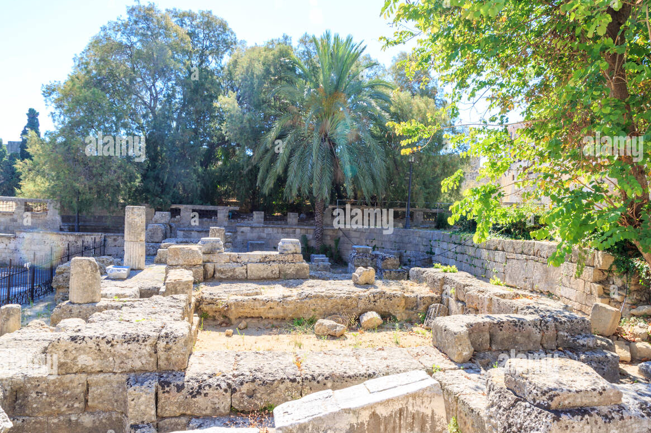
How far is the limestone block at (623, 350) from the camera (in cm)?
658.2
